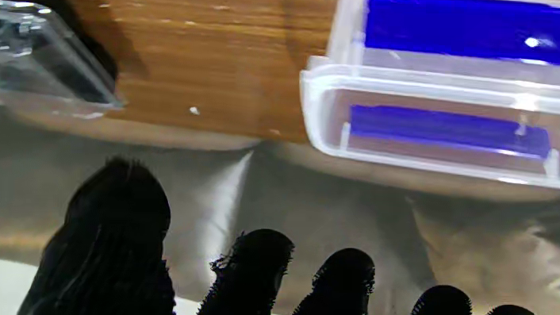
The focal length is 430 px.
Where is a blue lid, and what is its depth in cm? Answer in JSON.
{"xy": [524, 31], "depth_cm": 21.2}
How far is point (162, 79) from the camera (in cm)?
44.5
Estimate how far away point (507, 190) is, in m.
0.535
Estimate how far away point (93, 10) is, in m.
0.336
